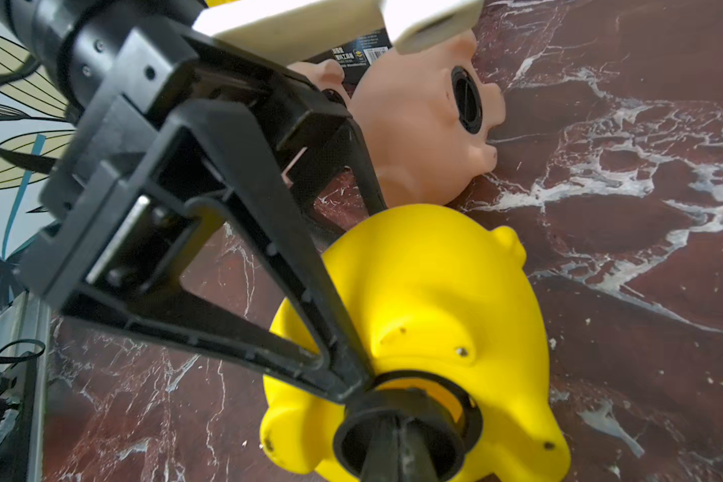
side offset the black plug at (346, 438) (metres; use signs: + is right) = -0.014
